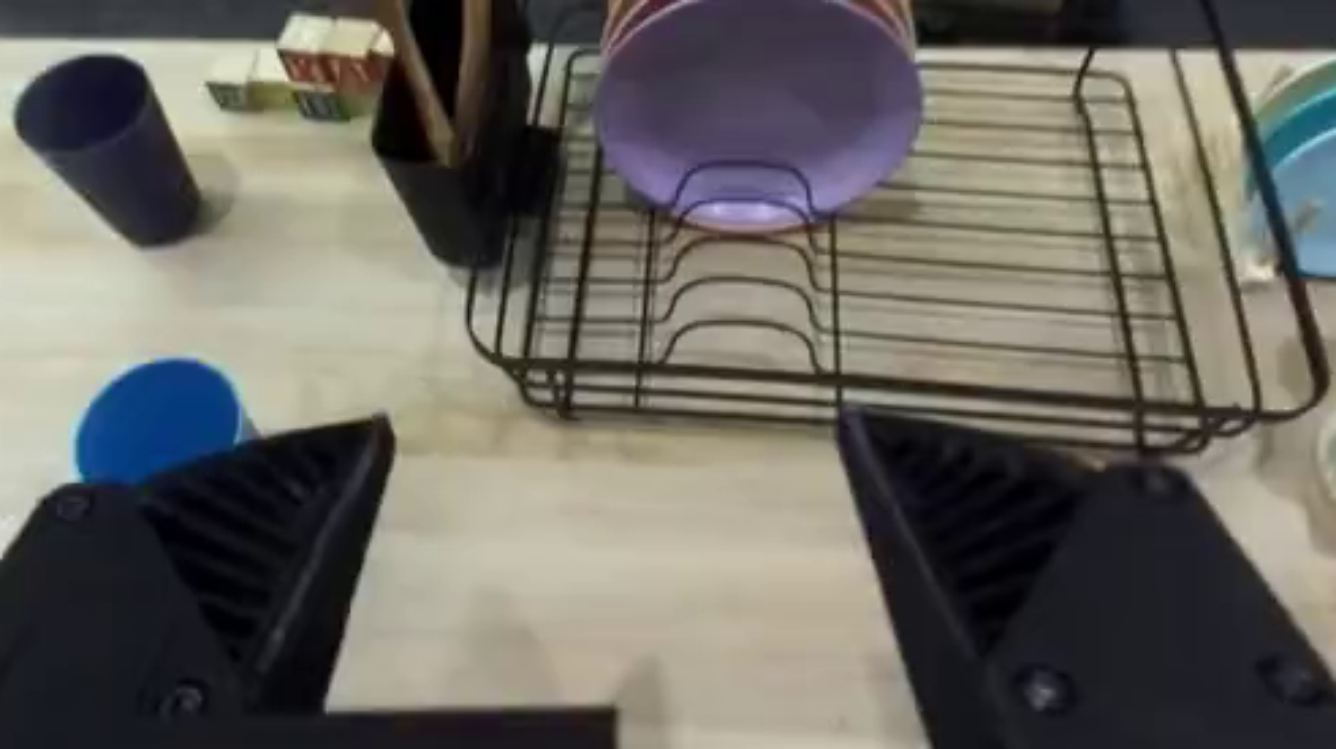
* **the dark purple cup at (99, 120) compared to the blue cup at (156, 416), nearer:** The blue cup
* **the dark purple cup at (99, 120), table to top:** 10 cm
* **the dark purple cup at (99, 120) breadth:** 7 cm
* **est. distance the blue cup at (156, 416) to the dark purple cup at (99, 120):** 22 cm
